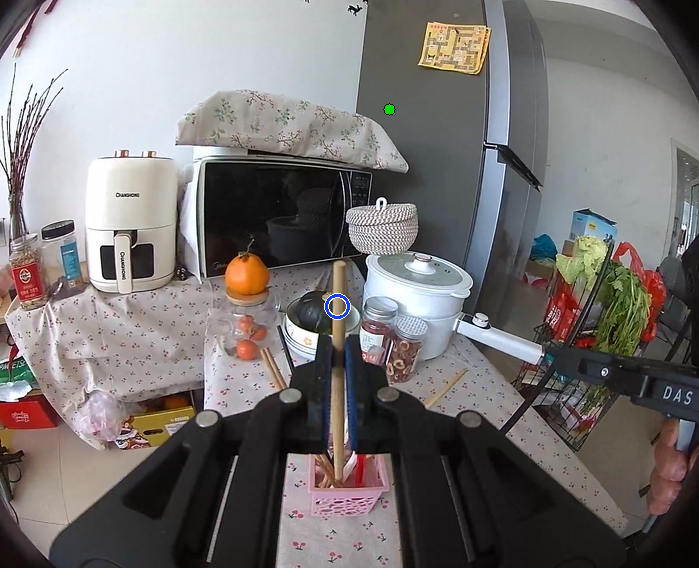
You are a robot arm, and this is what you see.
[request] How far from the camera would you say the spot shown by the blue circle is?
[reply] 5.3 inches
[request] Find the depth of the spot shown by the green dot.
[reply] 31.6 inches
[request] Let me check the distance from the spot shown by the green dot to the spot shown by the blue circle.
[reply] 36.0 inches
